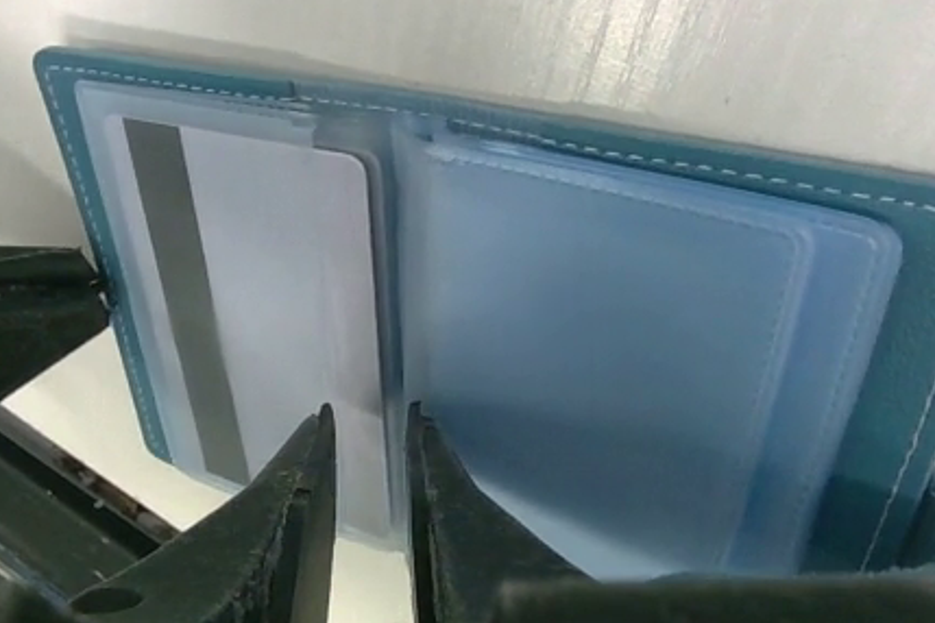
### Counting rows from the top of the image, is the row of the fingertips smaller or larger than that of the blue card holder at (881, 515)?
smaller

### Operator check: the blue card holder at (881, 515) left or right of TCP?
right

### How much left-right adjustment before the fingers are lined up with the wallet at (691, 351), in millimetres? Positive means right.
+46

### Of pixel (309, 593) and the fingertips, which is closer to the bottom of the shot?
pixel (309, 593)

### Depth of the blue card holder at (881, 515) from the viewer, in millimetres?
118

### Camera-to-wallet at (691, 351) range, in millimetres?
119

